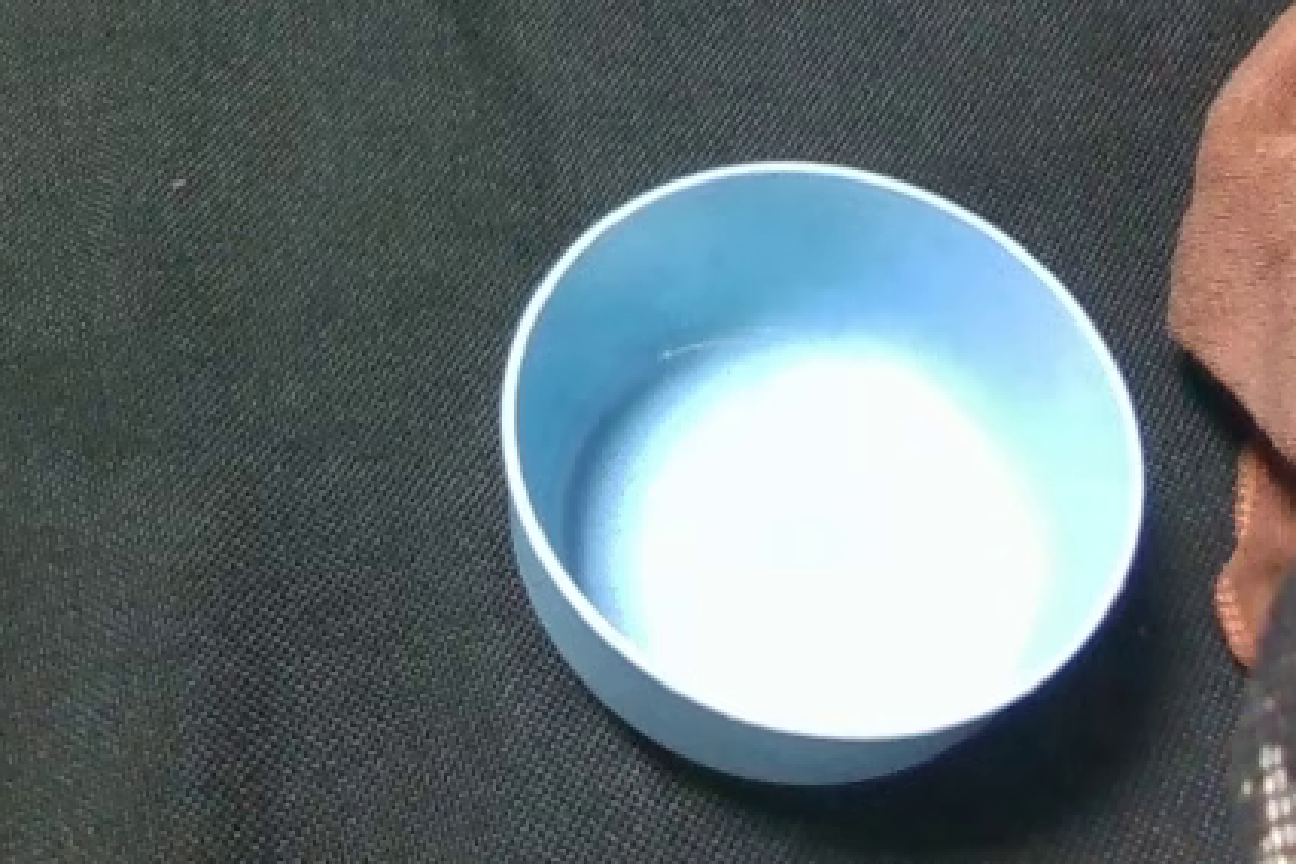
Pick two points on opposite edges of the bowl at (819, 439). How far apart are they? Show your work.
Real size ≈ 11.6 cm
Edges: (822, 165), (822, 783)
Size in pixels = 783 − 165 = 618 px
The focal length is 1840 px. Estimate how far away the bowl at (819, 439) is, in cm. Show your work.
Depth = focal length × real size / size in pixels = 1840 × 11.6 / 618 = 34.5 cm
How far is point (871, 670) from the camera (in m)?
0.357
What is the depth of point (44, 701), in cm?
36.0
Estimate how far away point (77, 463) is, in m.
0.386
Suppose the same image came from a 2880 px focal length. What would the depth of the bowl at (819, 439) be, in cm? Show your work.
Depth = focal length × real size / size in pixels = 2880 × 11.6 / 618 = 54.1 cm
